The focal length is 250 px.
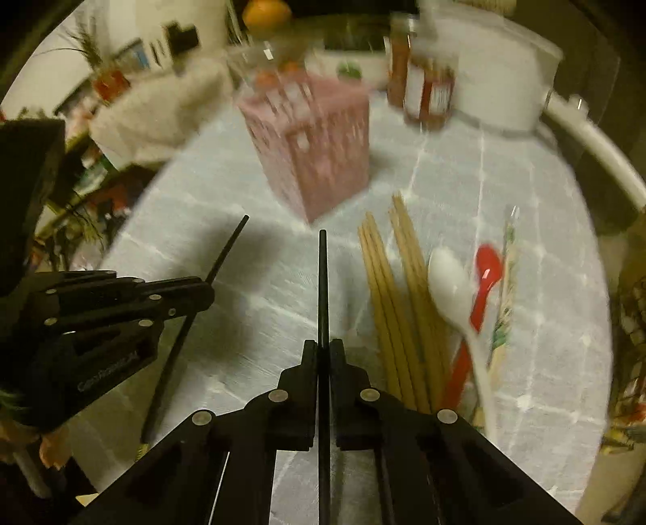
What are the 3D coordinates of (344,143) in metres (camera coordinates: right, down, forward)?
(0.013, -0.096, 0.149)

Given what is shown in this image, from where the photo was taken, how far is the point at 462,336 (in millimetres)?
149

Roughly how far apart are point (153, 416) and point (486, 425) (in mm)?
243

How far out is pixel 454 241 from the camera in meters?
0.184

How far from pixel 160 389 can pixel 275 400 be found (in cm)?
14.6

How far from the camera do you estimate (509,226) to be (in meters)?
0.183

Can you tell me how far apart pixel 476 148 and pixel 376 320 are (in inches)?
10.04

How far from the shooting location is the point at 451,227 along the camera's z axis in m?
0.190

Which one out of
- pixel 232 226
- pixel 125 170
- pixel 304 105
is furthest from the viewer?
pixel 125 170

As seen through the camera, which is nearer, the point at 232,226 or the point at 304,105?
the point at 304,105

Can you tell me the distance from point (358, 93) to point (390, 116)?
18.6 centimetres

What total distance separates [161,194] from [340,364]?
300mm

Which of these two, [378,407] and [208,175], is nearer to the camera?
[378,407]

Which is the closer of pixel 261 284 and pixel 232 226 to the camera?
pixel 261 284

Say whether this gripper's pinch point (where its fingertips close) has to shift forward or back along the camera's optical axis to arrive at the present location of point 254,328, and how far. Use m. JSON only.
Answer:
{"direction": "forward", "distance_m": 0.040}

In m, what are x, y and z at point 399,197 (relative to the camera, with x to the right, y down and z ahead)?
(0.066, -0.077, 0.205)

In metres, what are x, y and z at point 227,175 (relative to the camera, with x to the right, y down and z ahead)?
(-0.109, -0.121, 0.243)

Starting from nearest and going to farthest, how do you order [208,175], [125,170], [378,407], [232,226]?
[378,407] < [232,226] < [208,175] < [125,170]

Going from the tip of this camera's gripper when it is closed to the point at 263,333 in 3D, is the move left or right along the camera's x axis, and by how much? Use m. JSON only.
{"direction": "left", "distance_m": 0.043}

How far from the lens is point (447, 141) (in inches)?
9.38

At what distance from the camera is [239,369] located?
15.7 cm

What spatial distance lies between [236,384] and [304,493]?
8.8cm

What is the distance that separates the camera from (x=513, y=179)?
8.16 inches

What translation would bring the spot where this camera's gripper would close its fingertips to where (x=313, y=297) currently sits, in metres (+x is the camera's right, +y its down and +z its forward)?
(-0.009, -0.027, 0.046)

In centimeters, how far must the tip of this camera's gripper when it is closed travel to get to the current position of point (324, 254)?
6.5

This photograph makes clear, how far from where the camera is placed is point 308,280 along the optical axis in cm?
18.1

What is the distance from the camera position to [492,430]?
4.50 inches
